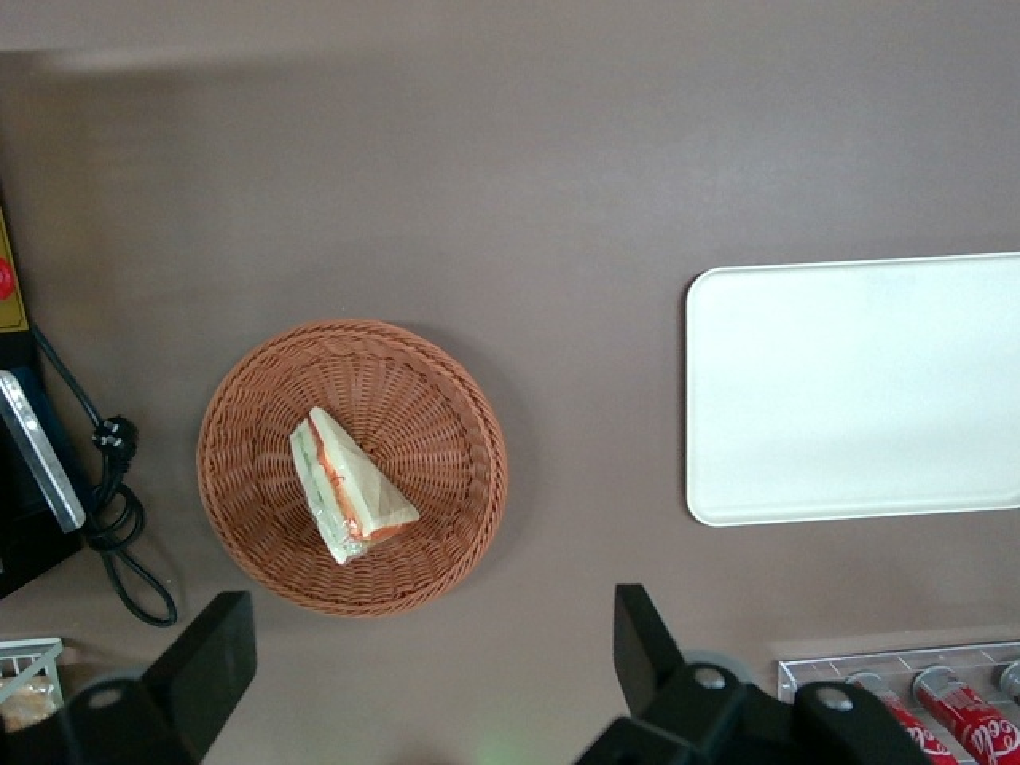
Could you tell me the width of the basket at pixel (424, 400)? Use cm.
28.8 cm
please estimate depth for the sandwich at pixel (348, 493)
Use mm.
536 mm
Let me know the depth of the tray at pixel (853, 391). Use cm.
62.6 cm
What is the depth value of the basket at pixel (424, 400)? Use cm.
61.0 cm
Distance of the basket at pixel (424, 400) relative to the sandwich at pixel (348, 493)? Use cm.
12.2 cm
